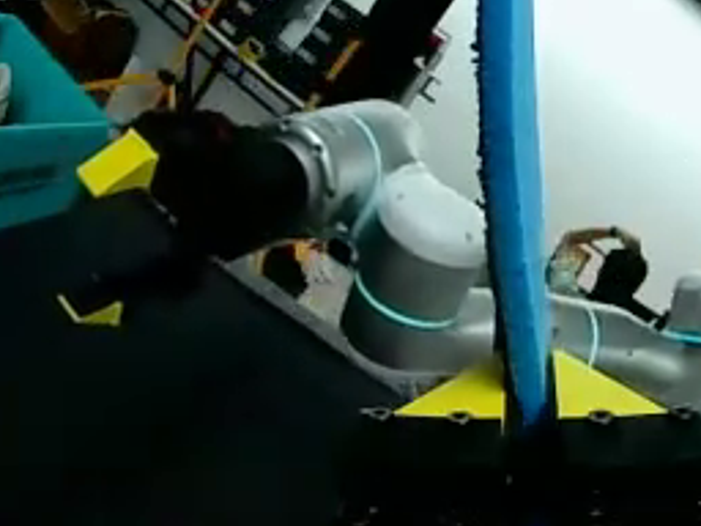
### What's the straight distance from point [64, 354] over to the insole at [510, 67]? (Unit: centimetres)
65.0 centimetres

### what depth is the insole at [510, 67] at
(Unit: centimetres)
7.4 centimetres

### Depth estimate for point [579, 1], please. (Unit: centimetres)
277.0 centimetres

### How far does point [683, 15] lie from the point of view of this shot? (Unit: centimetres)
266.0 centimetres

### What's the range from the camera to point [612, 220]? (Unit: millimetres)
2986 millimetres

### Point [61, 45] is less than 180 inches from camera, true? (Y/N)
Y

